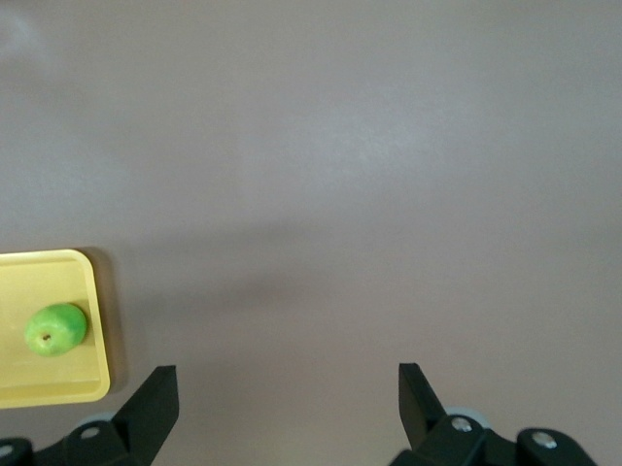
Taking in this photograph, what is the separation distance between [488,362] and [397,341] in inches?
6.55

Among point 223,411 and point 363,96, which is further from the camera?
point 223,411

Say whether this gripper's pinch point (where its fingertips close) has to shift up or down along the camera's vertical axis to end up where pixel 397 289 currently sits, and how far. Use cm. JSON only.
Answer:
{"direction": "down", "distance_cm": 3.4}

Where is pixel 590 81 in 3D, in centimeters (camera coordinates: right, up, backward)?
(43.8, 24.3, -59.0)

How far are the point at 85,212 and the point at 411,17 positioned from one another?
0.607 metres

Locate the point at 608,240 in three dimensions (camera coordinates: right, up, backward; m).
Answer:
(0.497, -0.010, -0.627)

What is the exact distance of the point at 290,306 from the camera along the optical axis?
2.101 feet

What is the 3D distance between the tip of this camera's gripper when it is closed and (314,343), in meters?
0.503

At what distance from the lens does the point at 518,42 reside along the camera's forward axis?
581mm

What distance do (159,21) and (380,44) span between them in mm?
343

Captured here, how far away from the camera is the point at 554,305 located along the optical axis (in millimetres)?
643

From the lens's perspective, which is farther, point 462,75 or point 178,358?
point 178,358

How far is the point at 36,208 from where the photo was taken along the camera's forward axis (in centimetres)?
61.4

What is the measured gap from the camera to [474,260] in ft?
2.072

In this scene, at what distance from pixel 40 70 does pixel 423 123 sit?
0.609m

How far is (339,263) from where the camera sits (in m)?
0.631

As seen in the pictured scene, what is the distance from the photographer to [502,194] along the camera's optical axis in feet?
2.021

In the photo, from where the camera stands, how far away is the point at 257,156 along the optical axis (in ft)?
1.985

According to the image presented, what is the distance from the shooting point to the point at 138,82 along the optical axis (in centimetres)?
58.7

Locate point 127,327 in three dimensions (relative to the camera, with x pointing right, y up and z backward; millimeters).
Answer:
(-320, -161, -644)

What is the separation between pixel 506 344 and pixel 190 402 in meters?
0.567

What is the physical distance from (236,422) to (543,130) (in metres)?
0.721

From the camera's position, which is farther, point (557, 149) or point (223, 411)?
point (223, 411)

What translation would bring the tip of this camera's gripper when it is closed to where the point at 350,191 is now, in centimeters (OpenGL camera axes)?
(7.1, 13.0, -45.1)

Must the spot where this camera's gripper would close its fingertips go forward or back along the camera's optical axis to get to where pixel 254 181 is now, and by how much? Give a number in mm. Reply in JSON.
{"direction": "forward", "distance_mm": 447}
